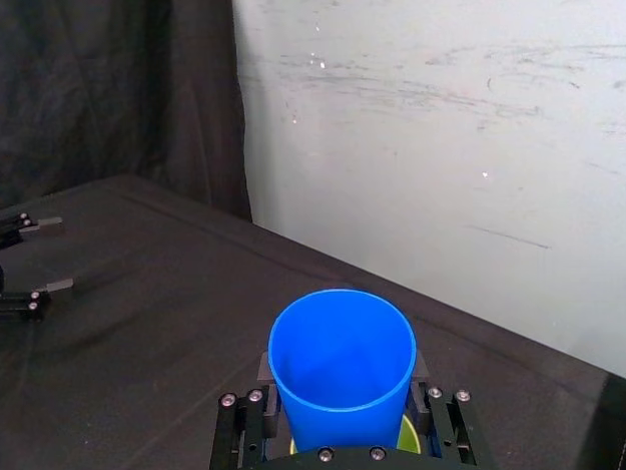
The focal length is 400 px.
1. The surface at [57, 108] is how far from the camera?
668 millimeters
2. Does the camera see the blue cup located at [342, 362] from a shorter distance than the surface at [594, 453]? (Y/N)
Y
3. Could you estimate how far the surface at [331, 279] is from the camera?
450 millimeters
